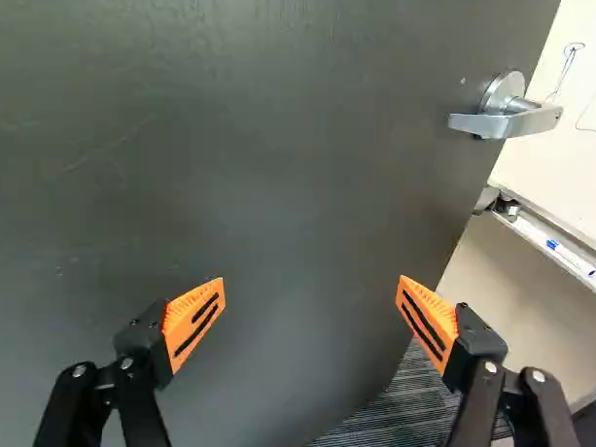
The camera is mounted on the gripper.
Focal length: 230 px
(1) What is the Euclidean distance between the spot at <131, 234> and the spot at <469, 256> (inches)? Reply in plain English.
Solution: Going straight from the spot at <131, 234> to the spot at <469, 256> covers 49.6 inches.
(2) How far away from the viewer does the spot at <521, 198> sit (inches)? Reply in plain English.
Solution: In camera coordinates, the spot at <521, 198> has a depth of 26.8 inches.
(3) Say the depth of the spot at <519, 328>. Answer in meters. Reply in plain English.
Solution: Seen from the camera, the spot at <519, 328> lies at a depth of 0.799 meters.
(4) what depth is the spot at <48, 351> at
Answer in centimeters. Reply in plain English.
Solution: Along the camera's viewing axis, the spot at <48, 351> is 18.8 centimeters out.
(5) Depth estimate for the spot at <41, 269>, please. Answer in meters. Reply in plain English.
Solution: The z-distance from the camera to the spot at <41, 269> is 0.159 meters.
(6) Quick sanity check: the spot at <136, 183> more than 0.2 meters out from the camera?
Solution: No.
